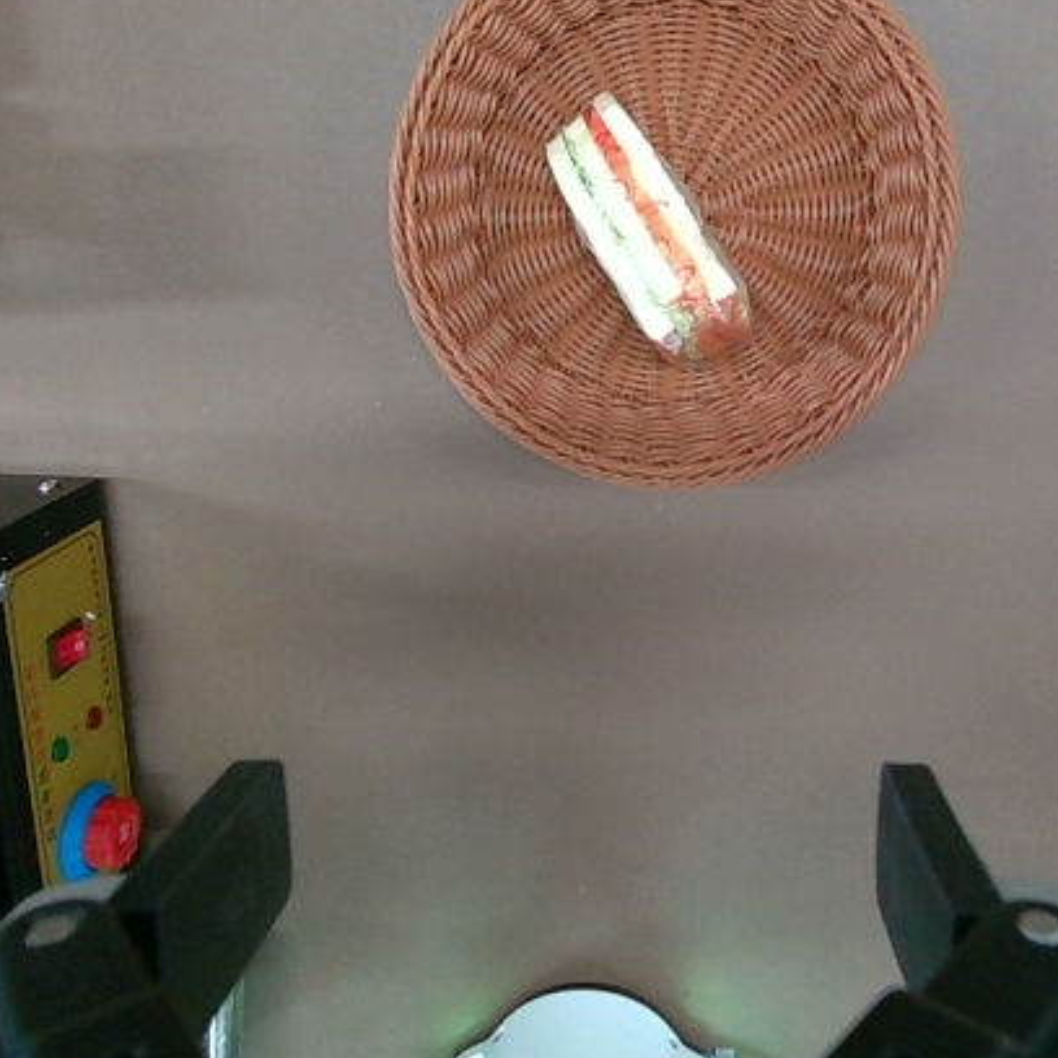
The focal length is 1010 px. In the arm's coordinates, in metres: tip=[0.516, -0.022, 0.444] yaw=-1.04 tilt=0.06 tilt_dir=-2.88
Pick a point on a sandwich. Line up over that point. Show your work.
Sandwich: at (646, 229)
Spot straight below the gripper: (651, 381)
Error right in the picture ≈ 0.001 m
Error up in the picture ≈ 0.087 m
Picture right, in the arm's axes = (cos(yaw), sin(yaw)) = (cos(-1.04), sin(-1.04)) = (0.506, -0.862)
Picture up, in the arm's axes = (-sin(yaw), cos(yaw)) = (0.862, 0.506)
Move = error right × picture right + error up × picture up = 0.001 × (0.506, -0.862) + 0.087 × (0.862, 0.506) = (0.075, 0.043) m
Goal = tip + move = (0.516, -0.022) + (0.075, 0.043) = (0.591, 0.021) m
Length of the move = √(0.075² + 0.043²) = 0.086 m
Lined up before moving (within 0.02 m)? 0.086 ≥ 0.02, so no
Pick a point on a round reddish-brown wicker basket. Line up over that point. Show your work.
Round reddish-brown wicker basket: at (481, 312)
Spot straight below the gripper: (651, 381)
Error right in the picture ≈ -0.094 m
Error up in the picture ≈ 0.043 m
Picture right, in the arm's axes = (cos(yaw), sin(yaw)) = (cos(-1.04), sin(-1.04)) = (0.506, -0.862)
Picture up, in the arm's axes = (-sin(yaw), cos(yaw)) = (0.862, 0.506)
Move = error right × picture right + error up × picture up = -0.094 × (0.506, -0.862) + 0.043 × (0.862, 0.506) = (-0.010, 0.103) m
Goal = tip + move = (0.516, -0.022) + (-0.010, 0.103) = (0.506, 0.081) m
Length of the move = √((-0.010)² + 0.103²) = 0.103 m
Lined up before moving (within 0.02 m)? 0.103 ≥ 0.02, so no
